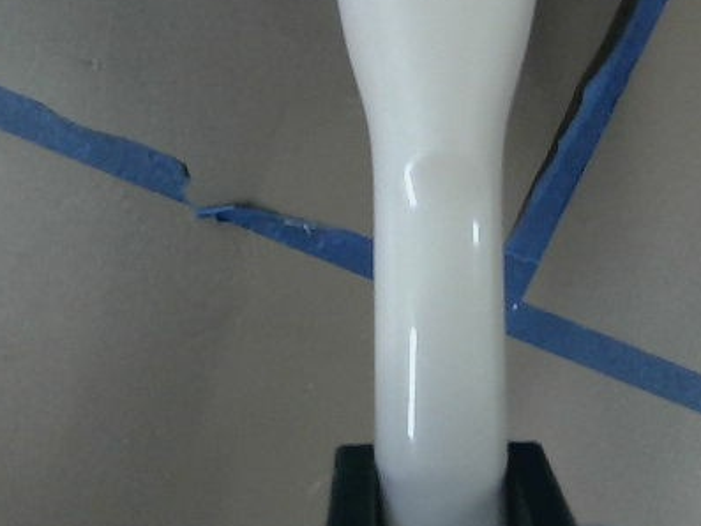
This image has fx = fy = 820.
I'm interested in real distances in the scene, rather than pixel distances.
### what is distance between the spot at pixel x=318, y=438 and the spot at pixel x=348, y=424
~0.4 inches

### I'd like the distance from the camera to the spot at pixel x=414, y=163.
~5.4 inches

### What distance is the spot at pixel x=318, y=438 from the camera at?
~8.8 inches

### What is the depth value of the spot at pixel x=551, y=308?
~8.2 inches

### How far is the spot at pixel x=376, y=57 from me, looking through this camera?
~5.4 inches

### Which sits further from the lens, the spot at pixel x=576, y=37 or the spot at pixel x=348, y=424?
The spot at pixel x=348, y=424

